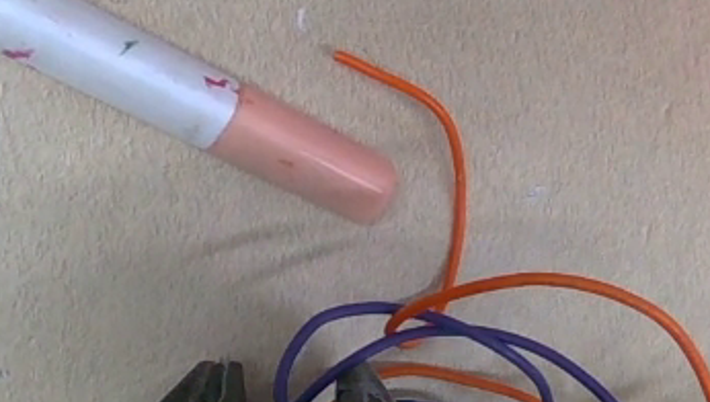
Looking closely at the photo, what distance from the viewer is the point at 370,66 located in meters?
0.16

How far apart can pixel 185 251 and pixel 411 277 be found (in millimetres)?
42

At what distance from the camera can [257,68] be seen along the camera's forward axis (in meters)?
0.15

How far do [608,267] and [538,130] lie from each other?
32 millimetres

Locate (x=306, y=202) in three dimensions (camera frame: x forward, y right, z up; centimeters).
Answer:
(15.5, -0.9, 0.0)

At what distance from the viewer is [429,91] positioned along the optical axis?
0.529 ft

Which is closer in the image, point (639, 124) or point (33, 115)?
point (33, 115)

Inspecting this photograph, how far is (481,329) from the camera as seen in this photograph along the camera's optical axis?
6.47 inches

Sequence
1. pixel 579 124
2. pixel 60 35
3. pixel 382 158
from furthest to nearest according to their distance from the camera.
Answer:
pixel 579 124
pixel 382 158
pixel 60 35

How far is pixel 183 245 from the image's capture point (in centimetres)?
14.8

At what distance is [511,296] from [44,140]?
0.09 m

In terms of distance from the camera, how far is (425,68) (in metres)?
0.16

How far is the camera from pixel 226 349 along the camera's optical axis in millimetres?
152

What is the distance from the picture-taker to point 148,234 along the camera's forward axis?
14.6 centimetres

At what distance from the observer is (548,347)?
0.17m

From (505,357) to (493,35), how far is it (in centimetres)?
6.1

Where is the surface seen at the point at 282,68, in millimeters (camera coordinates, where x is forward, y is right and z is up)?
(152, -13, 23)

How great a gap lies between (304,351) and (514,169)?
0.171ft

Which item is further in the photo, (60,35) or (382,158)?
(382,158)

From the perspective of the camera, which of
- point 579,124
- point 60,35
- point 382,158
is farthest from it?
point 579,124

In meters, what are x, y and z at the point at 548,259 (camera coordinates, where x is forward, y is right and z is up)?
(0.172, 0.037, -0.011)

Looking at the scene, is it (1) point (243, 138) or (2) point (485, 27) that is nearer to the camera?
(1) point (243, 138)

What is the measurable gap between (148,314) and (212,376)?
0.072ft
